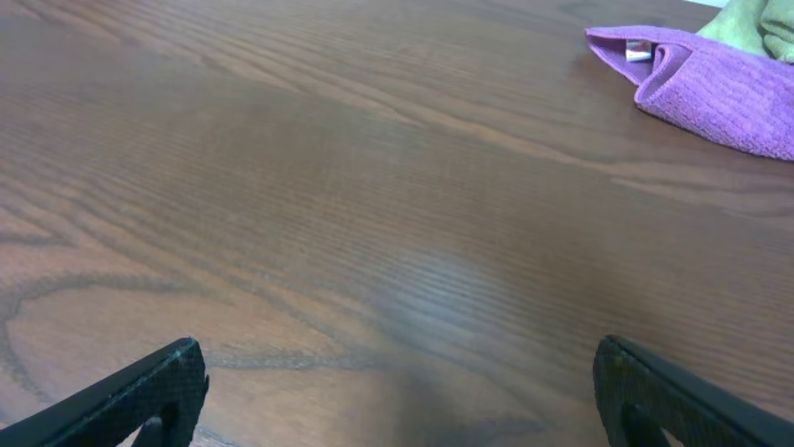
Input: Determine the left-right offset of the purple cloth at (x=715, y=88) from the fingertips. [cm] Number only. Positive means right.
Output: 24.6
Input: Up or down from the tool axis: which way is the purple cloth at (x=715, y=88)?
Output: up
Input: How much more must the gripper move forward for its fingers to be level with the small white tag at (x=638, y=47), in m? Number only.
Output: 0.323
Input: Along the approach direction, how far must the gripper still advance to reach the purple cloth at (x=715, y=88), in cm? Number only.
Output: 25.2
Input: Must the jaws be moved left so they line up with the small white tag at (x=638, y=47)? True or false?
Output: False.
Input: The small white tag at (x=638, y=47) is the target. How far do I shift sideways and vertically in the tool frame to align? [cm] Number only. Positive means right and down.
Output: (21.9, -6.4)
